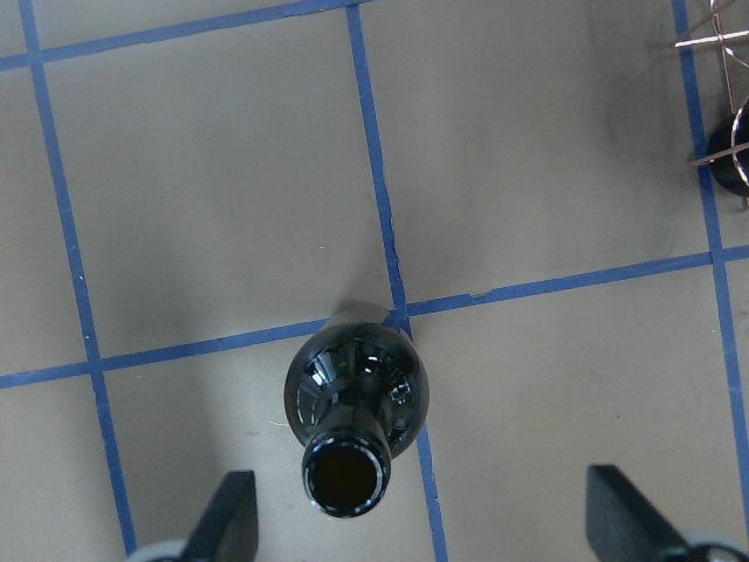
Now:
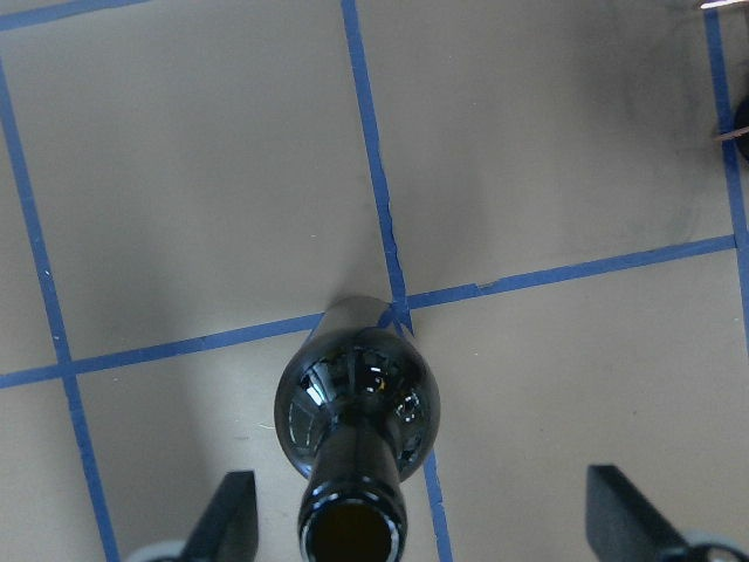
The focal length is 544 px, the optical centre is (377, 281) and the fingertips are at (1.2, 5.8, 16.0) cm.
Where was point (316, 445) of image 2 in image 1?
[318, 419]
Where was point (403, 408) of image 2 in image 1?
[396, 392]
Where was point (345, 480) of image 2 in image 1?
[341, 429]
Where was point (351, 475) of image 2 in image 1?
[346, 426]
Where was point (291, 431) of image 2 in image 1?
[299, 413]
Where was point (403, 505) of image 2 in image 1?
[387, 454]
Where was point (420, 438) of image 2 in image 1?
[410, 420]
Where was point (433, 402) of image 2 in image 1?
[423, 390]
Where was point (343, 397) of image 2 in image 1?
[343, 377]
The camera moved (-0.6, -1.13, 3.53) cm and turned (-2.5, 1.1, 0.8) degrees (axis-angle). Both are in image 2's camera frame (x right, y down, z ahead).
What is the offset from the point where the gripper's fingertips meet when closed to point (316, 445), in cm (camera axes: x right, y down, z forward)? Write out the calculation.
Match in image 1: (318, 419)
Lens distortion: small
With the camera's turn undone = (318, 419) rotated by (2.5, -1.1, -0.8) degrees = (310, 395)
Shift in y = 395 - 445 = -50 px
Pixels from centre = 395 - 281 = 114 px
Depth = (focal length * move down - pixels from centre * move ahead) / shift = (544 * (-1.13) - 114 * 3.53) / (-50) = (-614.72 - 402.42) / (-50) = -1017.14 / (-50) = 20.3 cm
Right of the camera = (x - centre x) * depth / focal length = (316 - 377) * 20.3 / 544 = -2.3 cm
Down from the camera = (y - centre y) * depth / focal length = (445 - 281) * 20.3 / 544 = 6.1 cm
Offset = (right, down, depth) - fingertips = (-2.3, 6.1, 20.3) - (1.2, 5.8, 16.0) = (-3.5, 0.3, 4.3) cm
Between the fingers? no
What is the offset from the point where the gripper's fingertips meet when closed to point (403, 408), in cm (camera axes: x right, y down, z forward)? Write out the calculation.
Match in image 1: (396, 392)
Lens distortion: small
With the camera's turn undone = (396, 392) rotated by (2.5, -1.1, -0.8) degrees = (387, 367)
Shift in y = 367 - 408 = -41 px
Pixels from centre = 367 - 281 = 86 px
Depth = (focal length * move down - pixels from centre * move ahead) / shift = (544 * (-1.13) - 86 * 3.53) / (-41) = (-614.72 - 303.58) / (-41) = -918.3 / (-41) = 22.4 cm
Right of the camera = (x - centre x) * depth / focal length = (403 - 377) * 22.4 / 544 = 1.1 cm
Down from the camera = (y - centre y) * depth / focal length = (408 - 281) * 22.4 / 544 = 5.2 cm
Offset = (right, down, depth) - fingertips = (1.1, 5.2, 22.4) - (1.2, 5.8, 16.0) = (-0.1, -0.6, 6.4) cm
Between the fingers? no
